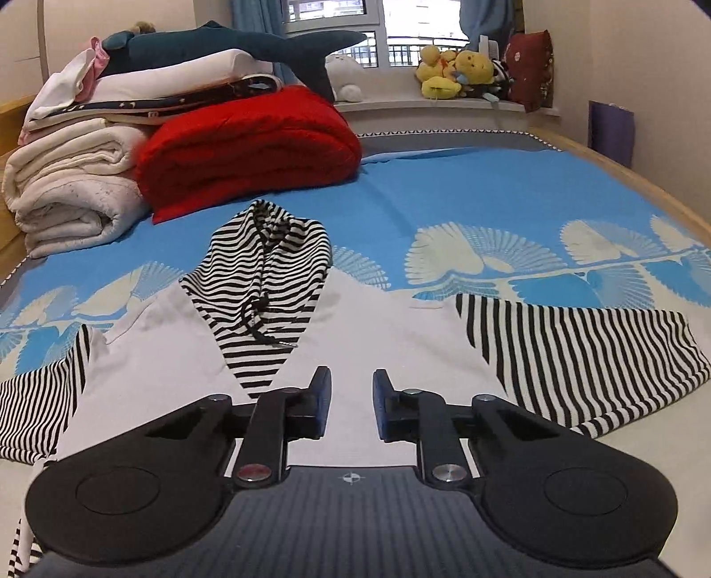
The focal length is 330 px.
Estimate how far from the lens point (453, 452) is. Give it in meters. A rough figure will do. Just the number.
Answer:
0.06
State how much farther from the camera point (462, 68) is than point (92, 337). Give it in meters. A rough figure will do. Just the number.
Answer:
0.74
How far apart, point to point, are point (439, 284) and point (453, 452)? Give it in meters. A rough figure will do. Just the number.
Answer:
0.39
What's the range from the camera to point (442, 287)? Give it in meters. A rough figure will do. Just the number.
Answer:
0.44
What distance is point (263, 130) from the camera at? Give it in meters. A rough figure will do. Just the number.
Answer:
0.66
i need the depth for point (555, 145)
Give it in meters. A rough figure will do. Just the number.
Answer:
1.03
